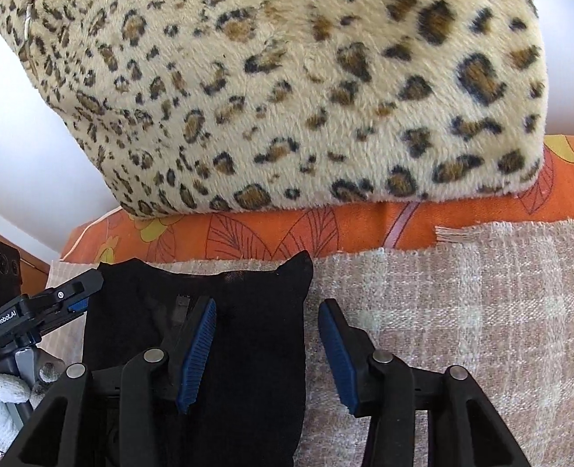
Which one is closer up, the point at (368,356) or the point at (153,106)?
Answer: point at (368,356)
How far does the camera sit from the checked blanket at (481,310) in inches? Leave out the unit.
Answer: 3.5
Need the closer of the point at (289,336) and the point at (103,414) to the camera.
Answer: point at (103,414)
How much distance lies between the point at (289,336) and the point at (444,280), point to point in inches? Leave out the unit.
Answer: 2.9
